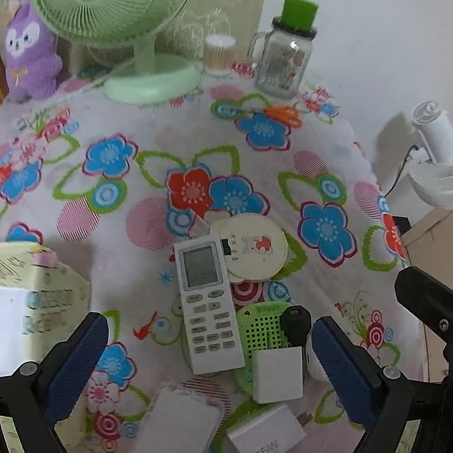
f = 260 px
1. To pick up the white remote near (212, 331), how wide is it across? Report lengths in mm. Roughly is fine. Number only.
43
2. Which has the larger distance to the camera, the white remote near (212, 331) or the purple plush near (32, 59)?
purple plush
